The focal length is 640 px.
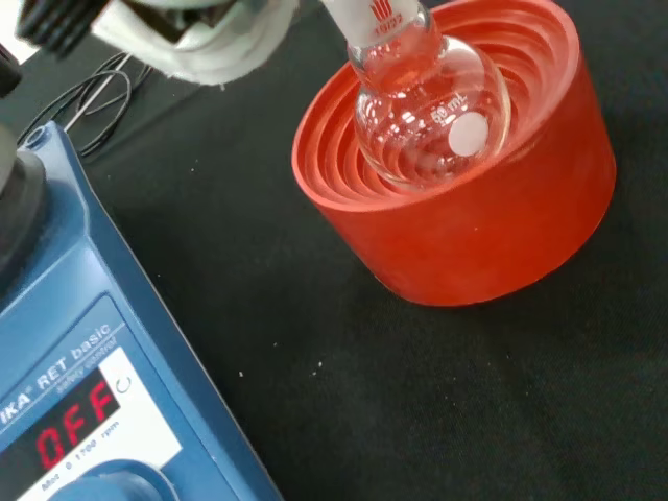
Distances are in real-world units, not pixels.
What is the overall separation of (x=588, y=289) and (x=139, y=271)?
0.152 m

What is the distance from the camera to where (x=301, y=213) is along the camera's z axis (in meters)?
0.275

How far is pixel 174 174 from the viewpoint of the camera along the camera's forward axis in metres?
0.352

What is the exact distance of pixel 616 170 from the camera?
207mm

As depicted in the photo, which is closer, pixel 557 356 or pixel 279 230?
pixel 557 356

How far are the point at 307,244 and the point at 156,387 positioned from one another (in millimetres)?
98

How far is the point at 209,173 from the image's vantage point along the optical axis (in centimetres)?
33.5

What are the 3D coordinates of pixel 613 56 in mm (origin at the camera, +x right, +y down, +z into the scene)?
(104, -73, 241)

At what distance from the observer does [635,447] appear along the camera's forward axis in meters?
0.153

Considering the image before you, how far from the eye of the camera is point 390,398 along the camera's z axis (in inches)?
7.65

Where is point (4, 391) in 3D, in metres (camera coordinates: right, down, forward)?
(-0.102, 0.043, 0.198)

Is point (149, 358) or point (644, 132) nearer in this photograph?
point (149, 358)

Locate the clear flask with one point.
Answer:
(428, 110)

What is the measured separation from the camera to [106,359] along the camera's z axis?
7.44 inches

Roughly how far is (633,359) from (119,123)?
0.369 metres

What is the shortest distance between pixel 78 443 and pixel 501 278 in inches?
5.11

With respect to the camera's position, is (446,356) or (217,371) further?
(217,371)

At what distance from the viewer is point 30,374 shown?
19.8 centimetres
